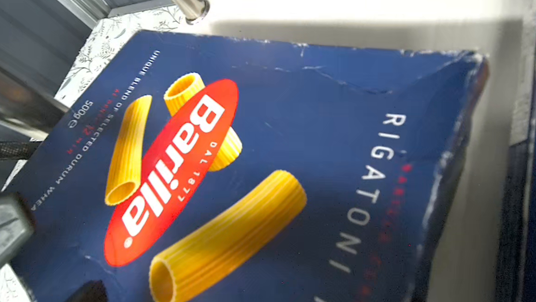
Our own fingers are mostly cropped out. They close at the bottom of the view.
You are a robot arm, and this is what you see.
Where do I need to move, side to side and up and down, to be pointing at the wide Barilla box at <239, 182> in cm? Answer in a sentence.
To point right at the wide Barilla box at <239, 182>, I need to shift 0.0 cm left and 1.9 cm up.
How far forward is the wide Barilla box at <239, 182>, measured from the fingertips along where the gripper points in cm? Answer in a sentence.
Depth-wise, along the approach, the wide Barilla box at <239, 182> lies in front of the fingers by 2.9 cm.
